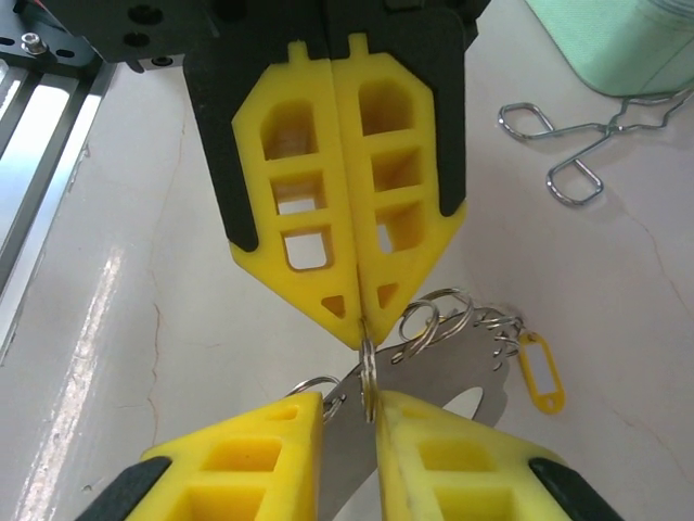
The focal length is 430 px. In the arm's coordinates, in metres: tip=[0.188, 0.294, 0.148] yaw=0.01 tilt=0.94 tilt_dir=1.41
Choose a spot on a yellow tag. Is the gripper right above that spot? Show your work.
Yellow tag: pixel (539, 372)
Spot straight below the gripper: (284, 443)
Gap right in the image ≈ 0.151 m
Gap up in the image ≈ 0.042 m
Image right, in the arm's axes = (cos(yaw), sin(yaw)) = (cos(0.01), sin(0.01)) = (1.000, 0.010)
Image up, in the arm's axes = (-sin(yaw), cos(yaw)) = (-0.010, 1.000)
Move = gap right × image right + gap up × image up = 0.151 × (1.000, 0.010) + 0.042 × (-0.010, 1.000) = (0.151, 0.044) m
Goal = tip + move = (0.188, 0.294) + (0.151, 0.044) = (0.339, 0.338) m
Length of the move = √(0.151² + 0.044²) = 0.157 m
Lined up (within 0.02 m)? 0.157 ≥ 0.02, so no
